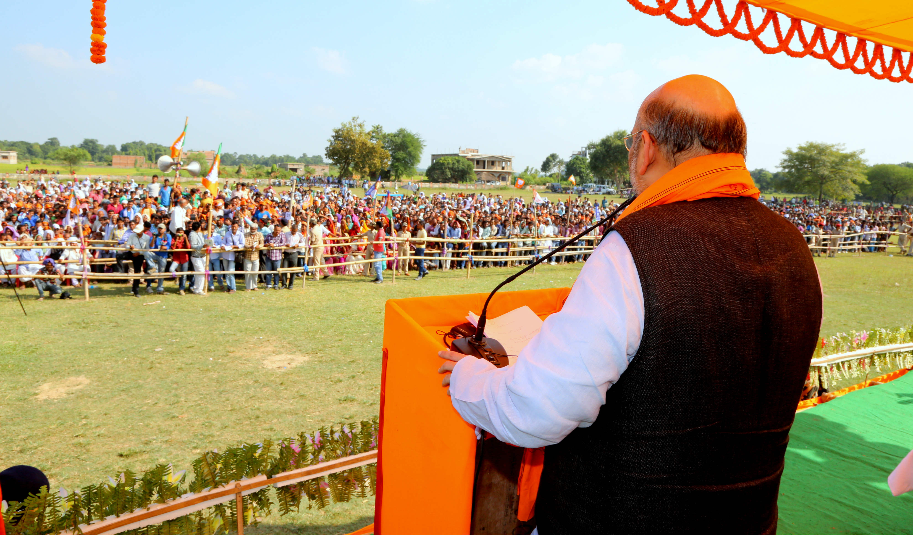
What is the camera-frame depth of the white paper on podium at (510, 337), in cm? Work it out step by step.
Edge pixels: (468, 312), (515, 360)
Actual size parallel to the image plane ≈ 20.2 cm
Size in pixels = sqrt((515 - 468)^2 + (360 - 312)^2) = 67 px
Focal length ≈ 540 px
Distance = focal length * actual size / size in pixels = 540 * 20.2 / 67 = 162.8 cm
